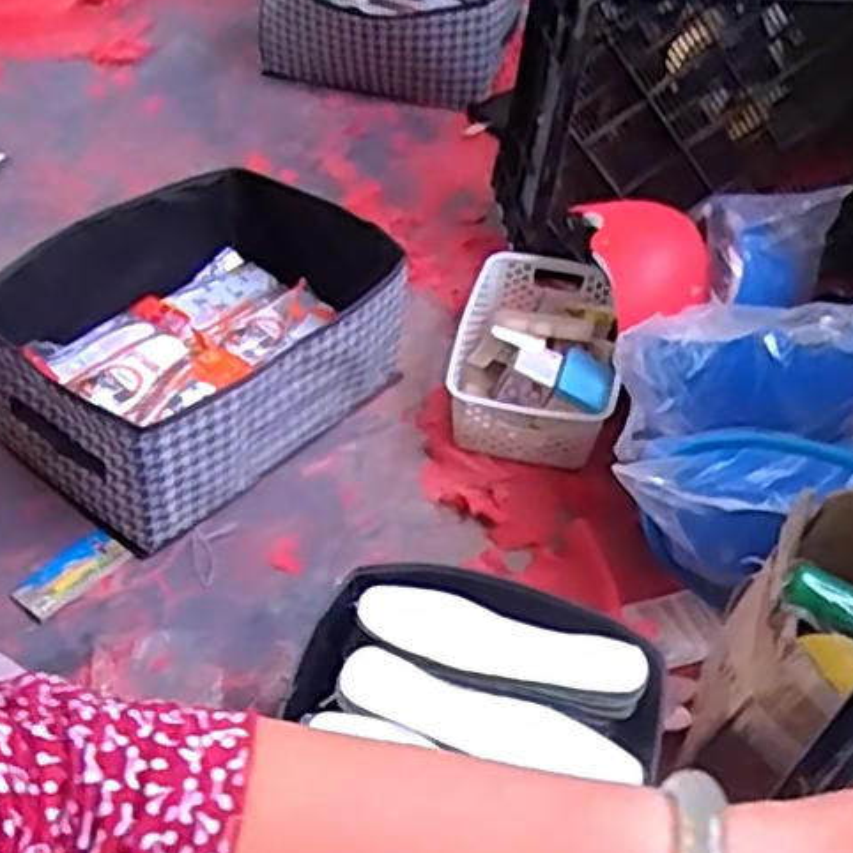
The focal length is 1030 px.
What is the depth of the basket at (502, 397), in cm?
125.9
